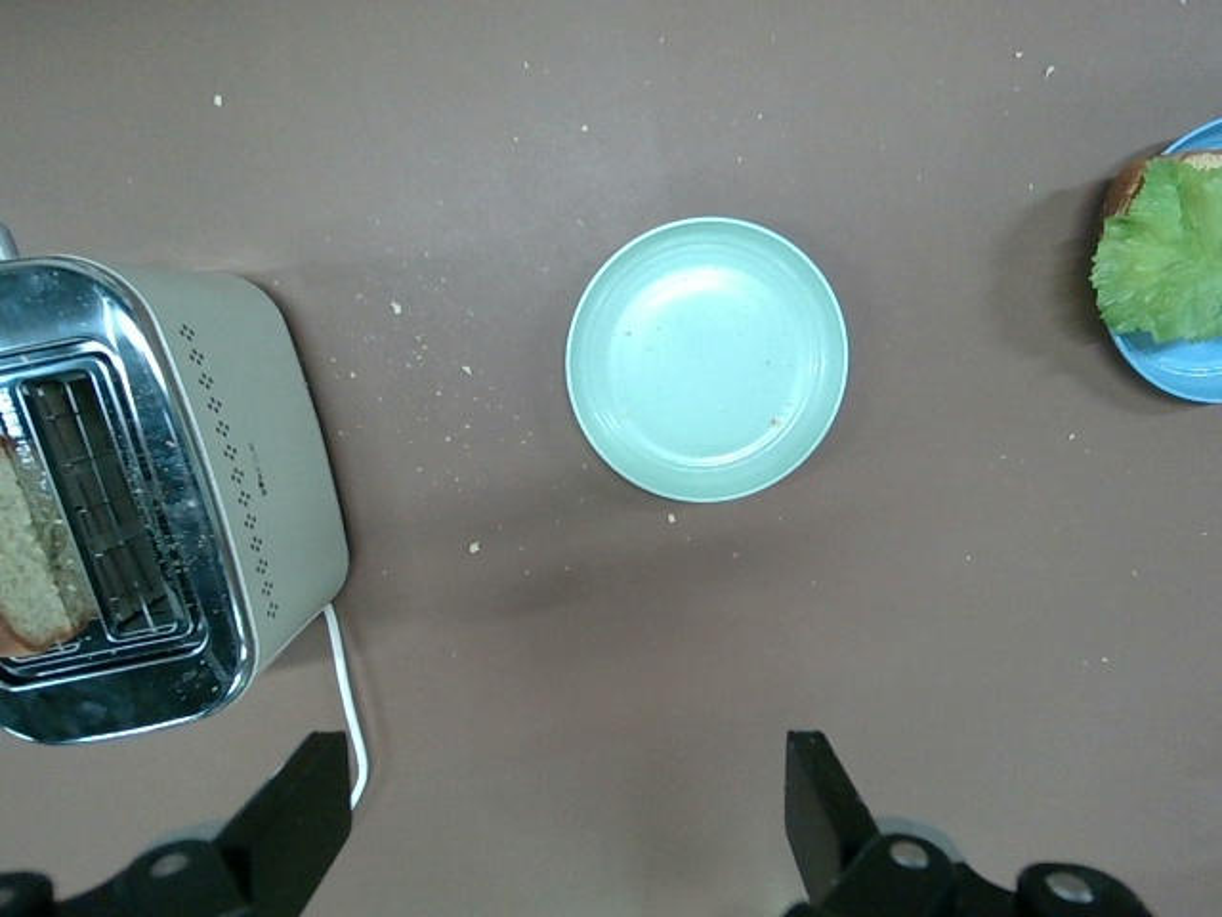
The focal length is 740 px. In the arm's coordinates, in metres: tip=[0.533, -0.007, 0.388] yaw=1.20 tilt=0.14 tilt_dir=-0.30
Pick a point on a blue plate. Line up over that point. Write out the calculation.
Blue plate: at (707, 367)
Going straight down, the gripper lands at: (597, 436)
Error right in the image ≈ 0.081 m
Error up in the image ≈ 0.045 m
Image right, in the arm's axes = (cos(yaw), sin(yaw)) = (cos(1.20), sin(1.20)) = (0.362, 0.932)
Image up, in the arm's axes = (-sin(yaw), cos(yaw)) = (-0.932, 0.362)
Move = error right × image right + error up × image up = 0.081 × (0.362, 0.932) + 0.045 × (-0.932, 0.362) = (-0.013, 0.092) m
Goal = tip + move = (0.533, -0.007) + (-0.013, 0.092) = (0.520, 0.085) m
Distance to move = √((-0.013)² + 0.092²) = 0.093 m
Already lined up (within 0.02 m)? 0.093 ≥ 0.02, so no
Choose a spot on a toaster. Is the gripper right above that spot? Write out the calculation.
Toaster: at (172, 501)
Going straight down, the gripper lands at: (597, 436)
Error right in the image ≈ -0.208 m
Error up in the image ≈ 0.003 m
Image right, in the arm's axes = (cos(yaw), sin(yaw)) = (cos(1.20), sin(1.20)) = (0.362, 0.932)
Image up, in the arm's axes = (-sin(yaw), cos(yaw)) = (-0.932, 0.362)
Move = error right × image right + error up × image up = -0.208 × (0.362, 0.932) + 0.003 × (-0.932, 0.362) = (-0.078, -0.193) m
Goal = tip + move = (0.533, -0.007) + (-0.078, -0.193) = (0.455, -0.200) m
Distance to move = √((-0.078)² + (-0.193)²) = 0.208 m
Lined up (within 0.02 m)? 0.208 ≥ 0.02, so no
